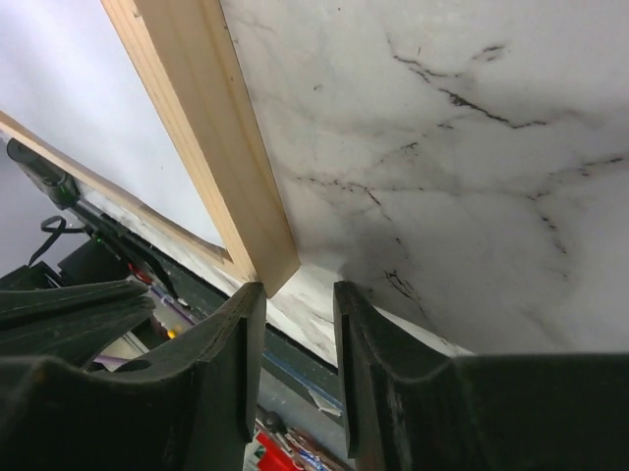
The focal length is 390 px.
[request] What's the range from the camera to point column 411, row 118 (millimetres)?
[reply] About 78 mm
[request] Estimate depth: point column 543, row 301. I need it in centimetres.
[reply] About 8.9 cm
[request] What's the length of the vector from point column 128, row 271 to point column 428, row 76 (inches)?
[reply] About 18.6 in
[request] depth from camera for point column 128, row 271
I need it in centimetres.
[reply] About 46.5 cm
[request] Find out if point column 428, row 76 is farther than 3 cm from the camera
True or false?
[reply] True
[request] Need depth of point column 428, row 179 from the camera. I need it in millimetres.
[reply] About 86 mm
